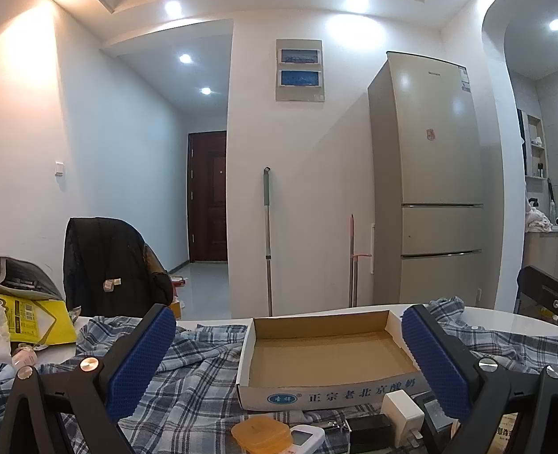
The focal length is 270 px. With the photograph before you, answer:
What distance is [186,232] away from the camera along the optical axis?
14.352ft

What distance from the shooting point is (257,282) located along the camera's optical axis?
1.731m

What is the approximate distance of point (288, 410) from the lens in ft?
0.814

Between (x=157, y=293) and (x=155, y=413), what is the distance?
124.2 centimetres

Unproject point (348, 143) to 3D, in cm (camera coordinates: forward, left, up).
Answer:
(166.6, -44.9, 54.1)

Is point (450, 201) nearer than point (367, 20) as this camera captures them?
Yes

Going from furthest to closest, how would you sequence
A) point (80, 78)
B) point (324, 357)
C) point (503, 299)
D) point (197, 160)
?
point (197, 160) > point (80, 78) > point (503, 299) > point (324, 357)

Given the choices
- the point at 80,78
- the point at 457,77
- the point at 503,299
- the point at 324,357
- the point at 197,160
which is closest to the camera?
the point at 324,357

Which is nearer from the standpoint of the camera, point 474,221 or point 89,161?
point 474,221

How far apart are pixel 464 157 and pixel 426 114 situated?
30.8 centimetres

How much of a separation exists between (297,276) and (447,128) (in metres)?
1.255

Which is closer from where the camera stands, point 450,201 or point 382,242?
point 450,201

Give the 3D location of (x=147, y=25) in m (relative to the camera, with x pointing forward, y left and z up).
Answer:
(1.624, 1.124, 1.675)

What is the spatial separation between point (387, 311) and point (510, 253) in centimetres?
152.1

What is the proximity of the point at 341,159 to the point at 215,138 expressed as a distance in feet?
10.364

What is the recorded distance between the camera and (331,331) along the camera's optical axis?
1.400 ft

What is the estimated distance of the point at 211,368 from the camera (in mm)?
337

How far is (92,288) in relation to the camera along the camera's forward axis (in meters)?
1.182

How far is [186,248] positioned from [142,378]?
4547 millimetres

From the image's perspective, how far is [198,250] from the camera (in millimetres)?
4408

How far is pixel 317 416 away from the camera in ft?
0.774

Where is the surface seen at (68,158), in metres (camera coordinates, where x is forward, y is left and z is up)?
(1.565, 1.609, 0.513)

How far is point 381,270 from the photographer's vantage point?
1.536 meters
